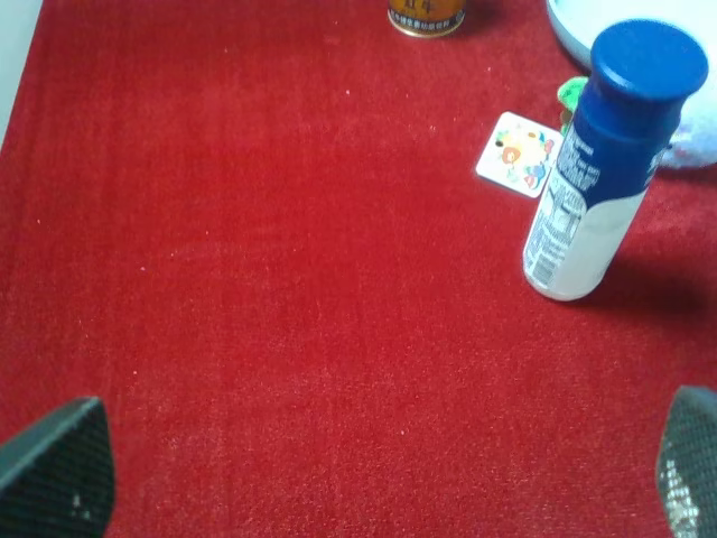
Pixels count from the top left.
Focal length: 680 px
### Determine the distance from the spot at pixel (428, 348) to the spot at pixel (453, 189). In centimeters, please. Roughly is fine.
That's roughly 13 cm.

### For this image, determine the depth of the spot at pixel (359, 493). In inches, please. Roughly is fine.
The depth is 15 in.

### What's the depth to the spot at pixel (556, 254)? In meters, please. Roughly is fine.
Looks like 0.40 m.

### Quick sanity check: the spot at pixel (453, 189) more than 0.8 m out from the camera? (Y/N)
N.

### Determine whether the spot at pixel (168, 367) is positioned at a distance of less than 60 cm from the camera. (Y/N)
Y.

